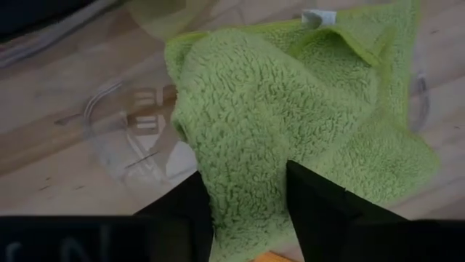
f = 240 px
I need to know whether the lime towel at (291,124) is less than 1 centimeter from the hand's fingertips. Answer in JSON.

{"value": false}

